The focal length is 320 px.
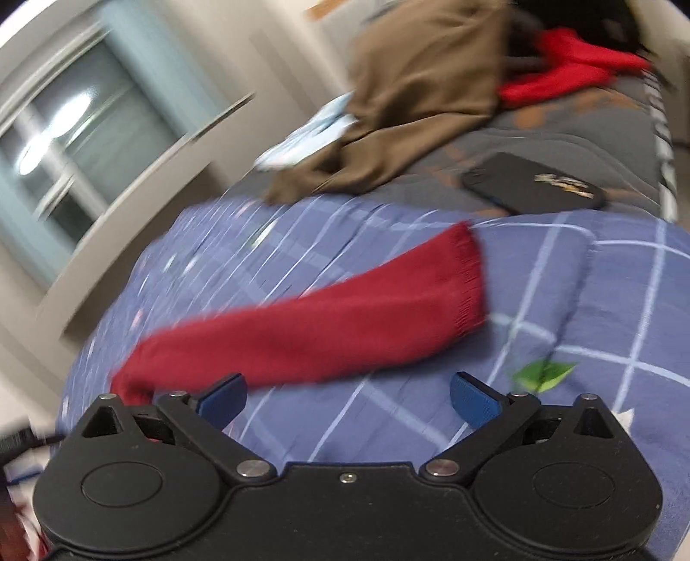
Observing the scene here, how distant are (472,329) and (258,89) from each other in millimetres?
2135

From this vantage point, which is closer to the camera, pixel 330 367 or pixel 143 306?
pixel 330 367

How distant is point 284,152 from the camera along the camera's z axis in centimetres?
104.2

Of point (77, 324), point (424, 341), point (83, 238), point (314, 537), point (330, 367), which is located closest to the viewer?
point (314, 537)

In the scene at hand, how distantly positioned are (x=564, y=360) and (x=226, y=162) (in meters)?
1.99

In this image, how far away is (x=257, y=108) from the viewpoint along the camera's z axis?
1.73 m

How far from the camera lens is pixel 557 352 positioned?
0.13 meters

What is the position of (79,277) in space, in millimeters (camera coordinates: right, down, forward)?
(-1521, -111, 1341)

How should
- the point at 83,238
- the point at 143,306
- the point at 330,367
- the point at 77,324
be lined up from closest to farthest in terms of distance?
the point at 330,367
the point at 143,306
the point at 77,324
the point at 83,238

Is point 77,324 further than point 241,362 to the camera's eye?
Yes

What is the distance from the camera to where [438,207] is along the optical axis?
344mm

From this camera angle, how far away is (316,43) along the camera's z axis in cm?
166.4

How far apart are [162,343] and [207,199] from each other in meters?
1.74

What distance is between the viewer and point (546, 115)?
36.1cm

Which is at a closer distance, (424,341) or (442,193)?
(424,341)

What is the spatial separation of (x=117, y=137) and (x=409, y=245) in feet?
8.95

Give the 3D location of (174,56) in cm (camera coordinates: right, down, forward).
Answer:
(-129.2, -177.4, 160.7)

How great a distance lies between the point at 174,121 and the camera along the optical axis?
5.944 ft

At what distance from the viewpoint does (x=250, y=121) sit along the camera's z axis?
172.8cm

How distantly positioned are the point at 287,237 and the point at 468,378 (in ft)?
1.15

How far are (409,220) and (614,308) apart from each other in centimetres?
20.3

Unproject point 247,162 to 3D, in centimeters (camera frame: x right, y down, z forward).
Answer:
(-62.9, -83.3, 179.8)

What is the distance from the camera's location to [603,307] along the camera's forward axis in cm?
13.2
